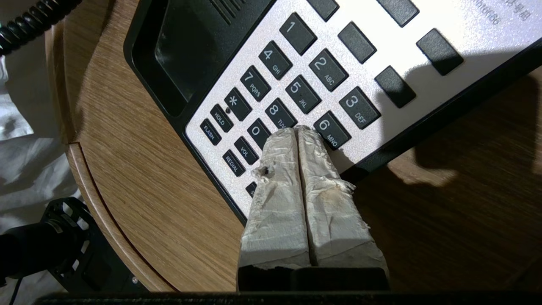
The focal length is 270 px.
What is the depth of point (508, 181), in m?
0.123
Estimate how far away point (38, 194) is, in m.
0.586
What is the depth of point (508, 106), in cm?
11.7
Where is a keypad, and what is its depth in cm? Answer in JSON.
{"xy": [322, 72], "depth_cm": 10.7}
